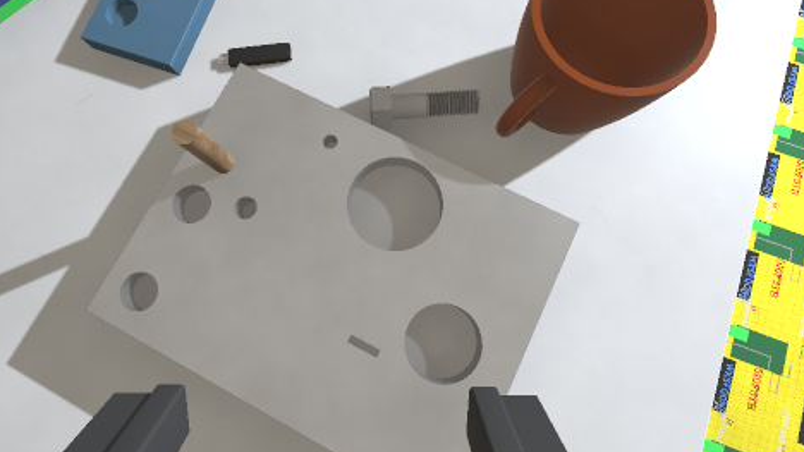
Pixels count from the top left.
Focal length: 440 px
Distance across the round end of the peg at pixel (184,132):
0.5 in
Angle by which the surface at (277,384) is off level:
0 deg
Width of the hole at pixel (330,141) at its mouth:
0.3 in
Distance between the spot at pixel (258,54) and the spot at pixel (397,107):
4.1 in
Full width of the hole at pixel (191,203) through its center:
0.9 in
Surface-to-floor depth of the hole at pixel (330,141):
0.5 in
